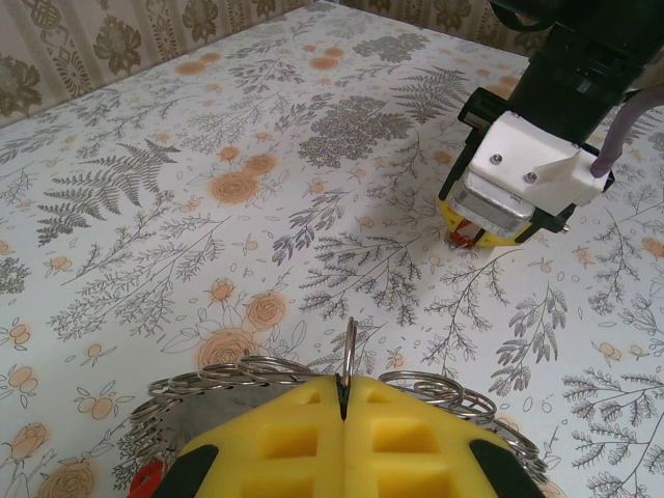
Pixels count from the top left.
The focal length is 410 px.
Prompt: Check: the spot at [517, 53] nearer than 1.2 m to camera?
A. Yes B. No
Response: A

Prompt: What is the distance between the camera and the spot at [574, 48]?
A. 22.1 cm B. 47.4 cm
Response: A

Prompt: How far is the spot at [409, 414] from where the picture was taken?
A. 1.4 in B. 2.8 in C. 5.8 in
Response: B

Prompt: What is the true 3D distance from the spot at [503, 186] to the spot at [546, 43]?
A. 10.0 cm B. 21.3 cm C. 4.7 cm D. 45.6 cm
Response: A

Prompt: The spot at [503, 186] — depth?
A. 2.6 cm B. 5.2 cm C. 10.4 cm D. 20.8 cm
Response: D

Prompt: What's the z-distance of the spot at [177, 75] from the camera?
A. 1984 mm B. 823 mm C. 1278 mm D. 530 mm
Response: D

